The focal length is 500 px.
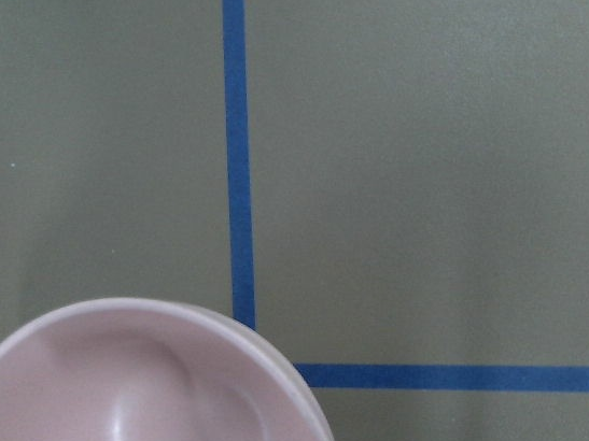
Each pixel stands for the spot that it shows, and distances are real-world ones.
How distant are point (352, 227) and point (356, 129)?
0.137 feet

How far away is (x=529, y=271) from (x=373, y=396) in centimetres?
8.1

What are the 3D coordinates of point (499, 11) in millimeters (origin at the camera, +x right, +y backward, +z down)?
(85, -204, -87)

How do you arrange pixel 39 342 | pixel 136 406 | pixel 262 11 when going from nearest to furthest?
pixel 39 342, pixel 136 406, pixel 262 11

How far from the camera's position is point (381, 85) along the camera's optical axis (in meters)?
0.210

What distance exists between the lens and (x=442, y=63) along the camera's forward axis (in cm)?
20.7

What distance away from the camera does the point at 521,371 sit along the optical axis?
0.199 metres

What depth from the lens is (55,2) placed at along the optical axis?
0.760ft

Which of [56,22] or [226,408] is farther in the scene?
[56,22]

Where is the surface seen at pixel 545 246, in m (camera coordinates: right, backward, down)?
(0.100, -0.199, 0.011)

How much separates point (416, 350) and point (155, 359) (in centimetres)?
10.4

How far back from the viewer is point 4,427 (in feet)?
0.565

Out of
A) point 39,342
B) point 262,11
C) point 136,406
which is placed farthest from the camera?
point 262,11

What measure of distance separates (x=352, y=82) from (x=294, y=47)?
0.030 m

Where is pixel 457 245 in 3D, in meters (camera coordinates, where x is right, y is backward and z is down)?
(0.067, -0.204, 0.010)

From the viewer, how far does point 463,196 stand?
8.04 inches

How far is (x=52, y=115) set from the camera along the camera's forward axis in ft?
0.754

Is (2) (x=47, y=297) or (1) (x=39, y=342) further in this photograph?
(2) (x=47, y=297)

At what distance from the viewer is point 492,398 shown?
20.1 centimetres

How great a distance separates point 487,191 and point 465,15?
0.074 meters

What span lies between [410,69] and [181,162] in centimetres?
10.7

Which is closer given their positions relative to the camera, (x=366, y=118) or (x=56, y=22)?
(x=366, y=118)

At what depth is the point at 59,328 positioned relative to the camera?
6.93 inches
